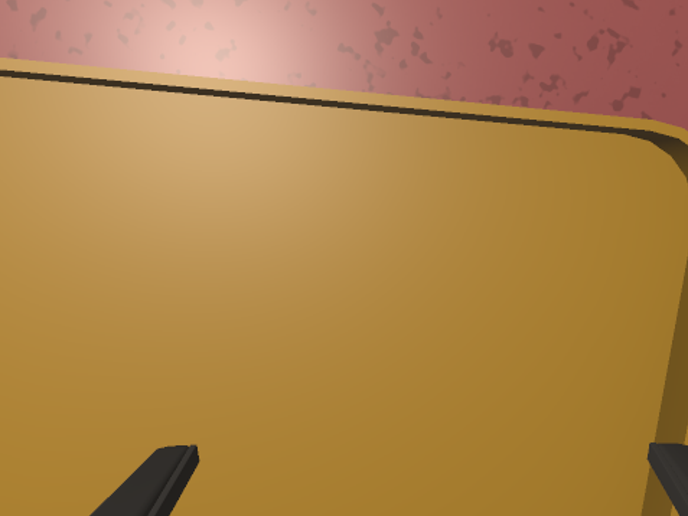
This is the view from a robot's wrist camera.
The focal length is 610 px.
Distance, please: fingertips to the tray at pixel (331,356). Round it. The straight-line distance between the gripper tips and the tray is 3 inches.
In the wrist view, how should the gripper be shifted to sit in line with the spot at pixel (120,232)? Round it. In the wrist camera view, aligning the jaws with the spot at pixel (120,232) takes a move of 4 inches left and 1 inch up.
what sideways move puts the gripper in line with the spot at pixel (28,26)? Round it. The left-right offset of the spot at pixel (28,26) with respect to the end effector is 4 inches left.
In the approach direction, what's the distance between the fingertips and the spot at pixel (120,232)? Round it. The approach depth from the fingertips to the spot at pixel (120,232) is about 3 inches.
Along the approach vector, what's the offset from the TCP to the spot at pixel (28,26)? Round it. Along where the gripper points, the separation between its tips and the spot at pixel (28,26) is 3 inches.
